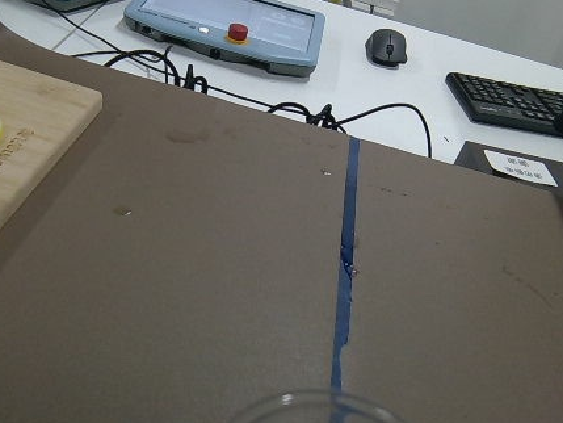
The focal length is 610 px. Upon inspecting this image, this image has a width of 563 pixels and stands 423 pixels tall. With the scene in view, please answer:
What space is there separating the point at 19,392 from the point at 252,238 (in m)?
0.20

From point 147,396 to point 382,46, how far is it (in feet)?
2.75

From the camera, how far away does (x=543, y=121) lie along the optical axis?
0.97 metres

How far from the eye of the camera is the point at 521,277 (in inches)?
19.71

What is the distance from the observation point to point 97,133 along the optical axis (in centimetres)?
50.1

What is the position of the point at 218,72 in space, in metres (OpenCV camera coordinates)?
(-0.089, -0.196, 0.855)

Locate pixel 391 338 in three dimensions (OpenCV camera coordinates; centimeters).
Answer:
(7.4, 8.5, 41.1)

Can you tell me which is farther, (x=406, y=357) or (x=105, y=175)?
(x=105, y=175)

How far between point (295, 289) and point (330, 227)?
0.265 ft

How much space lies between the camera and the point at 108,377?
331 mm

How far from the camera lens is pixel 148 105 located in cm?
55.5

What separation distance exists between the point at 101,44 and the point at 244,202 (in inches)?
18.99

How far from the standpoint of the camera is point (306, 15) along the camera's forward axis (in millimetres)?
1038

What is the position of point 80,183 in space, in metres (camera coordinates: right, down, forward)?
(-0.150, -0.021, 0.448)

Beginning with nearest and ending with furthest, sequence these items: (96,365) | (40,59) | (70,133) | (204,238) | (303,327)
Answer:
(96,365) < (303,327) < (204,238) < (70,133) < (40,59)

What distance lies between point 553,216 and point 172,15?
0.61 meters

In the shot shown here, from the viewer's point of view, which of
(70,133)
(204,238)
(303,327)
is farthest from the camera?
(70,133)

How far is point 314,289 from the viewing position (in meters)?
0.43

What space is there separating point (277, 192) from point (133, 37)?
49.1 centimetres

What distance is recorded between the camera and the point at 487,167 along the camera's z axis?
70.2cm

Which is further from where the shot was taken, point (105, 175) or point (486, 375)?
point (105, 175)

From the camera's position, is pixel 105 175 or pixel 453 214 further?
pixel 453 214

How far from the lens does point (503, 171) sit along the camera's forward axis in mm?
700
